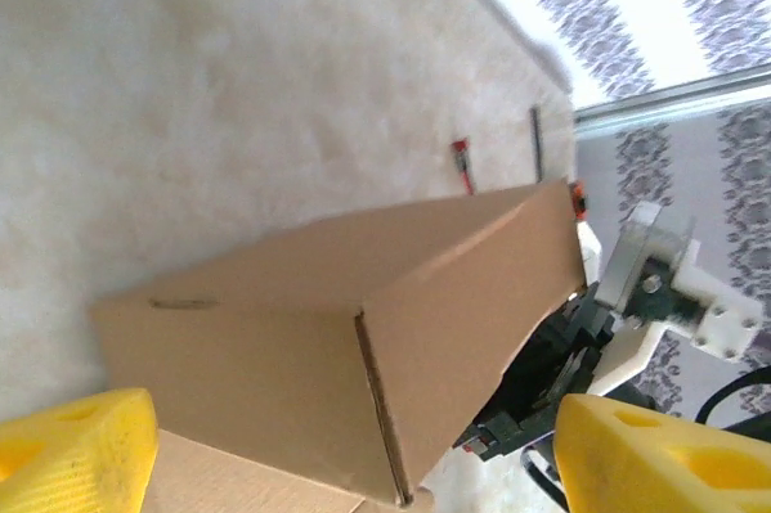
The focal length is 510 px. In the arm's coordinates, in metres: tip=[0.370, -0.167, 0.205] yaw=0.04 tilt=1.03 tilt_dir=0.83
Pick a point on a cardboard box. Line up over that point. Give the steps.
Cardboard box: pixel (330, 351)
Going straight down, the gripper lands at: (22, 367)
Offset right in the picture ≈ 0.021 m
Offset up in the picture ≈ 0.011 m
Picture right, in the arm's axes = (cos(yaw), sin(yaw)) = (cos(0.04), sin(0.04)) = (0.999, 0.040)
Picture up, in the arm's axes = (-sin(yaw), cos(yaw)) = (-0.040, 0.999)
Move = offset right × picture right + offset up × picture up = 0.021 × (0.999, 0.040) + 0.011 × (-0.040, 0.999) = (0.021, 0.012) m
Goal = tip + move = (0.370, -0.167) + (0.021, 0.012) = (0.391, -0.155) m
Length of the move = √(0.021² + 0.012²) = 0.024 m
Lined up to begin with (within 0.02 m)? 0.024 ≥ 0.02, so no
